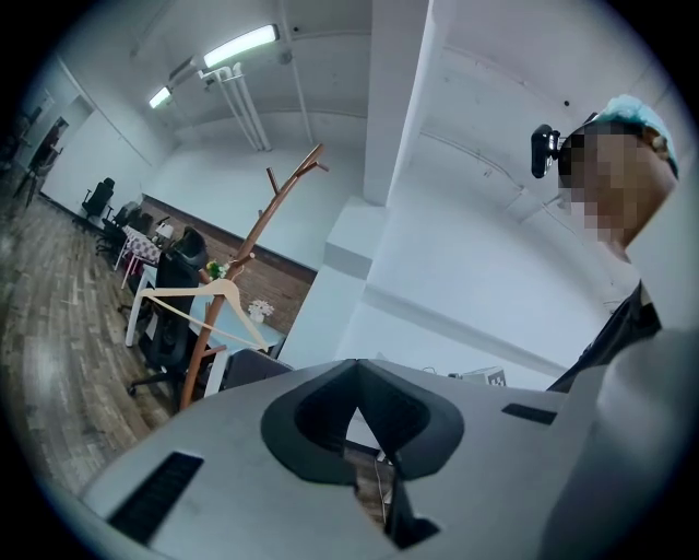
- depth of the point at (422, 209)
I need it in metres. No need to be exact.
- About 1.58 metres
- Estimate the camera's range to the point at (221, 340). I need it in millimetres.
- About 702 millimetres
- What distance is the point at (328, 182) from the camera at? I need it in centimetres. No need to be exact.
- About 172 centimetres
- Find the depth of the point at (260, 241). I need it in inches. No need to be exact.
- About 61 inches
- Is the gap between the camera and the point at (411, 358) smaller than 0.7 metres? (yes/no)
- No
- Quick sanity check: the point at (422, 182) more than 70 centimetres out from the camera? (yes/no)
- Yes
